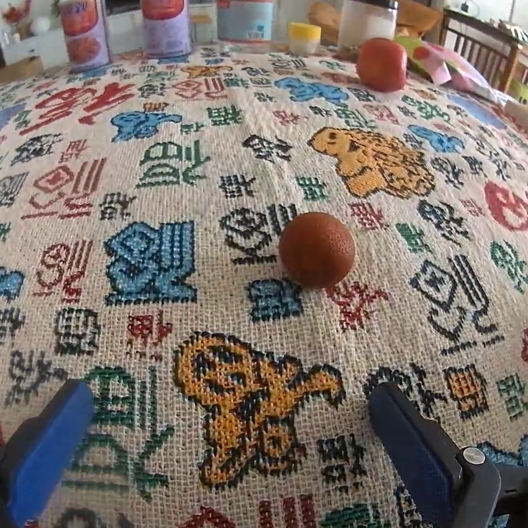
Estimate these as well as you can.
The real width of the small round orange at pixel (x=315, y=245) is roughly 3 cm.
